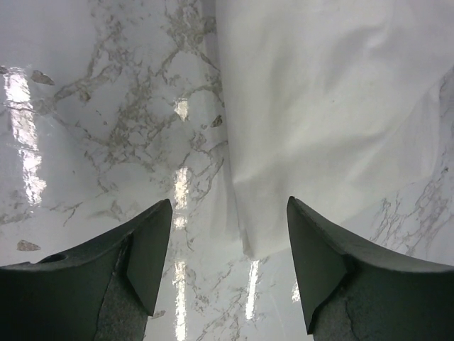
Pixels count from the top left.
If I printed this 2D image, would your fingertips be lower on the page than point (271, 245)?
no
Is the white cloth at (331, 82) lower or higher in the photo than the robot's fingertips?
higher
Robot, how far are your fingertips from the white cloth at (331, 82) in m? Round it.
0.10 metres
